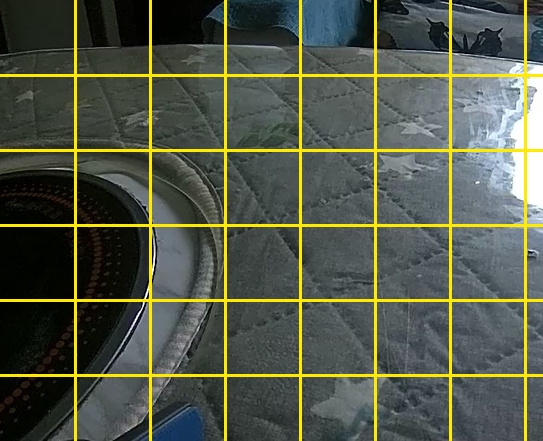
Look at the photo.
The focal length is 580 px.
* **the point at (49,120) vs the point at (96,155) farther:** point at (49,120)
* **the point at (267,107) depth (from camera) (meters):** 0.358
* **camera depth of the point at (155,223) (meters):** 0.272
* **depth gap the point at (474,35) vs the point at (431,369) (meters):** 1.207
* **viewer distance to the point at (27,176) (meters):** 0.337
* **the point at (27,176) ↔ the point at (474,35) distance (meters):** 1.302
